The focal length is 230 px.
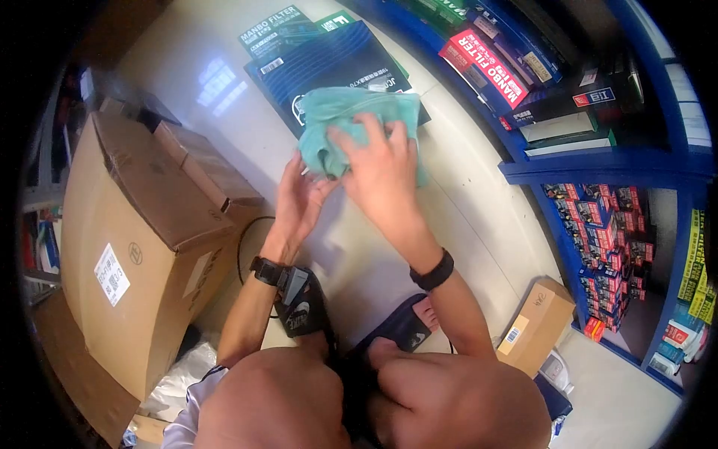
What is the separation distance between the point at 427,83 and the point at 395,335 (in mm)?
644

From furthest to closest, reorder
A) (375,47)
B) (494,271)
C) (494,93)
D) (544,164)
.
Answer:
(494,271)
(544,164)
(494,93)
(375,47)

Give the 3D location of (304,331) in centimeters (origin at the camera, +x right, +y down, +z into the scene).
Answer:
(-14.6, 21.2, 45.0)

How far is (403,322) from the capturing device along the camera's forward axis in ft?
1.77

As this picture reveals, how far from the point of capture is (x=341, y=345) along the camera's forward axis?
538 mm

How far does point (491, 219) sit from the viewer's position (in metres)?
0.57

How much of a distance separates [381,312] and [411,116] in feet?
1.46

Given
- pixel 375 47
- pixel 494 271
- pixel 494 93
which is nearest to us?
pixel 375 47

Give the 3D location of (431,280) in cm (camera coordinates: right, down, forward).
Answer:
(8.2, 6.4, 30.5)

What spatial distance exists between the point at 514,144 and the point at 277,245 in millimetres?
544

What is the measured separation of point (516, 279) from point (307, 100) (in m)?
0.72

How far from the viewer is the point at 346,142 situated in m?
0.27

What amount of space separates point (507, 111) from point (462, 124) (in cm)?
16.4

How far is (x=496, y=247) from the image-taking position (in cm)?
58.5

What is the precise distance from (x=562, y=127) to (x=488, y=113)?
0.614ft

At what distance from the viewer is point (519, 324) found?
0.57 meters

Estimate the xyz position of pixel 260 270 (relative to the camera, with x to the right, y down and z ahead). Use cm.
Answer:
(-17.3, 5.8, 32.6)

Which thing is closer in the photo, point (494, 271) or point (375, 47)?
point (375, 47)

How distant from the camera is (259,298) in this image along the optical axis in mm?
320

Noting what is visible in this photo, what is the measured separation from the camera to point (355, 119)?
0.938ft

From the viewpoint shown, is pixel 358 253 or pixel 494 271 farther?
pixel 494 271

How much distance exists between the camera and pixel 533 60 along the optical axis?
241 mm
